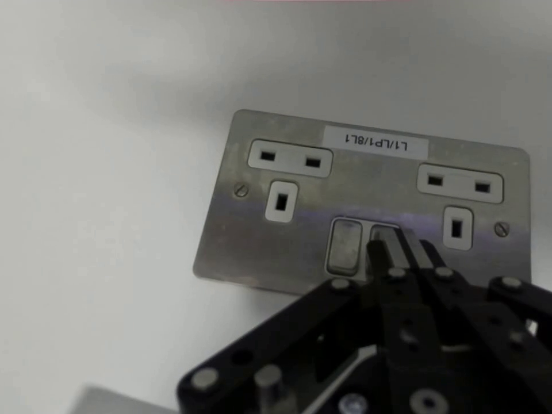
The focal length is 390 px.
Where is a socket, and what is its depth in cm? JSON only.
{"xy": [370, 192], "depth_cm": 18.3}
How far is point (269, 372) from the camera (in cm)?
8.6
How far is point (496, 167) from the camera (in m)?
0.19
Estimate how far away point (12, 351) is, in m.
0.16
